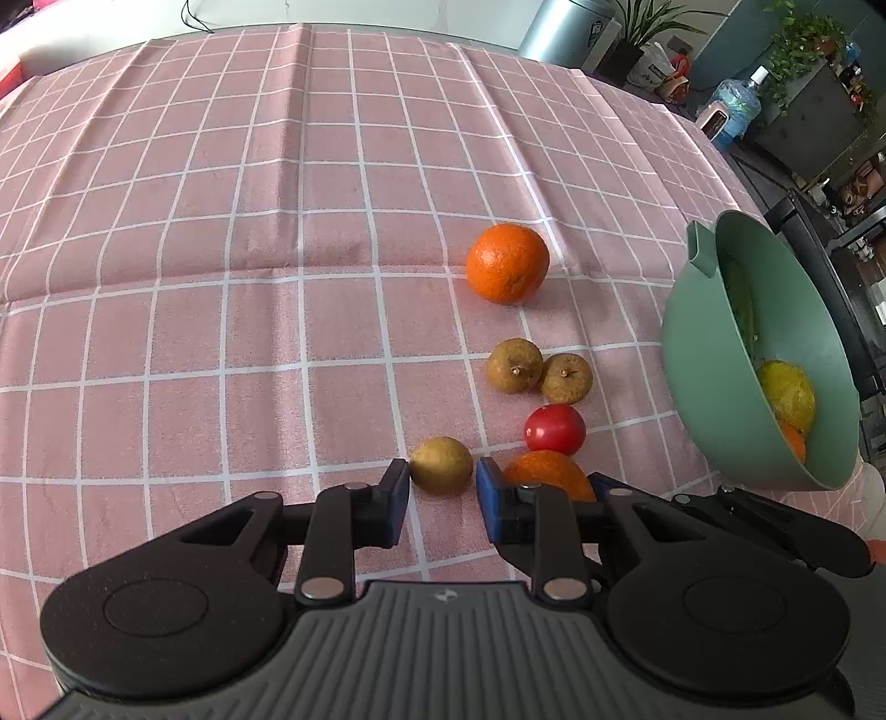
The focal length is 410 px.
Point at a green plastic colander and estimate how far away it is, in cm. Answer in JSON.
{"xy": [736, 387], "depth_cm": 16.1}
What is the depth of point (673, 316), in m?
0.213
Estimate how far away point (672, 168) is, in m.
0.376
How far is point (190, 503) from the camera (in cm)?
14.0
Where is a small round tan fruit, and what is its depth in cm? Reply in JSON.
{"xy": [441, 464], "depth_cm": 15.2}
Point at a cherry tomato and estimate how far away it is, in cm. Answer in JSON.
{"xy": [555, 429], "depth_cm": 17.7}
